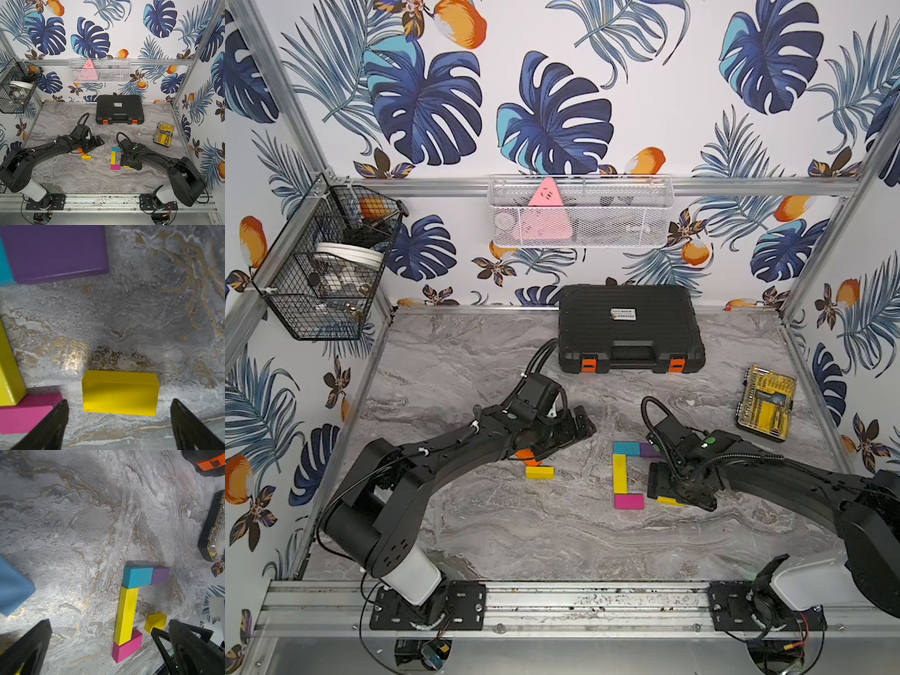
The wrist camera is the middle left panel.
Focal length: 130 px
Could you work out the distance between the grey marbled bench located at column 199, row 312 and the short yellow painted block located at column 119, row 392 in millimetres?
85
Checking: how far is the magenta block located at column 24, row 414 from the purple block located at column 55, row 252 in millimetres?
126
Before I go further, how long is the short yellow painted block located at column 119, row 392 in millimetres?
61
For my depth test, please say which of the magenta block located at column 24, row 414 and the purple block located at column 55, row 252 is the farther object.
magenta block
